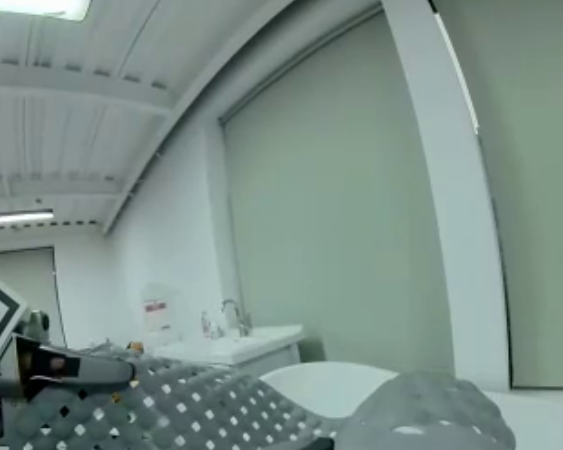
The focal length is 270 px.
<question>closer to camera: pixel <260, 78> or pixel <177, 117>?</question>
<answer>Pixel <260, 78>.</answer>
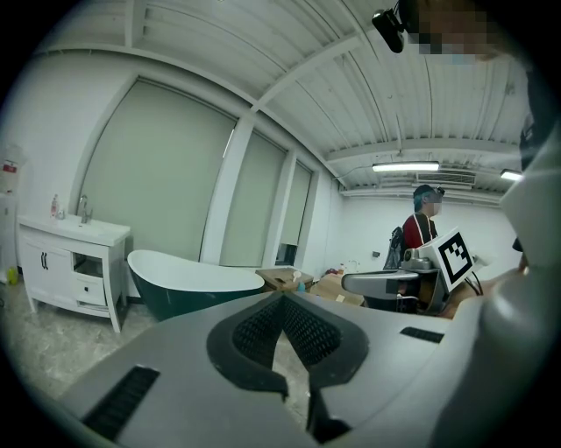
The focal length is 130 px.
<question>closer to camera: pixel <379, 133> or the green bathtub near <189, 284>?</question>
<answer>The green bathtub near <189, 284>.</answer>
